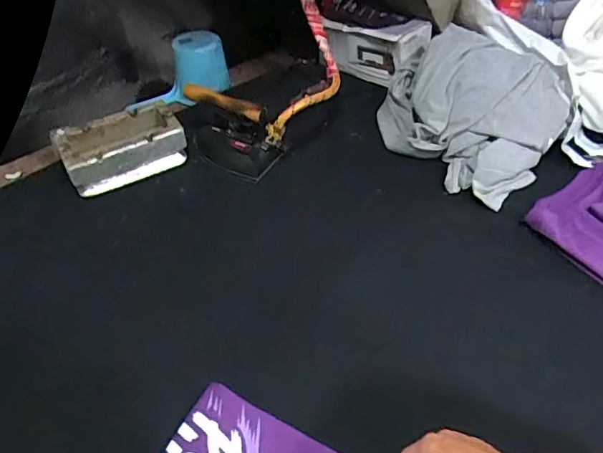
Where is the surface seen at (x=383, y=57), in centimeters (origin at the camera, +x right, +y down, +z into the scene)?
(17.4, -35.7, 109.2)

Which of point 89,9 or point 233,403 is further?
point 89,9

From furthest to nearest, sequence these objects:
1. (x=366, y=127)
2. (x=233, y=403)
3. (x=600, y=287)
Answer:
(x=366, y=127)
(x=600, y=287)
(x=233, y=403)

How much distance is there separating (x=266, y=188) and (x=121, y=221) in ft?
0.911

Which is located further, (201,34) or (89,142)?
(201,34)

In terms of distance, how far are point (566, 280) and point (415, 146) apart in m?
0.342

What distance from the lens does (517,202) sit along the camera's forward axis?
880 millimetres

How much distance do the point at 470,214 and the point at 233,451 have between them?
542 millimetres

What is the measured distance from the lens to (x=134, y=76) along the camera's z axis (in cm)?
146.0

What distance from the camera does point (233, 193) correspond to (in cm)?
96.4

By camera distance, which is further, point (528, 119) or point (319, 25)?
point (319, 25)

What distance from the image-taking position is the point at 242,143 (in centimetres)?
96.6

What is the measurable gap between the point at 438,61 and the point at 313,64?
1.291ft

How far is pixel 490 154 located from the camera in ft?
2.856

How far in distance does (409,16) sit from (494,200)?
0.451 meters

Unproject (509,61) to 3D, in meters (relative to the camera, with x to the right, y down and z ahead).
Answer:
(0.373, -0.296, 0.925)

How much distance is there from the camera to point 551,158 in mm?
917

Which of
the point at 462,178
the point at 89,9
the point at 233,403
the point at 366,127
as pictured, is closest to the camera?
the point at 233,403

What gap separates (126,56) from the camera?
1.406 metres

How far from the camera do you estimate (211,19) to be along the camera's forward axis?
1257 mm

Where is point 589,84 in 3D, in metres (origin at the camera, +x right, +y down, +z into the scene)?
(0.523, -0.257, 0.938)

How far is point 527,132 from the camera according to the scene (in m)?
0.895

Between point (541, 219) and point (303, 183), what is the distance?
1.347 feet
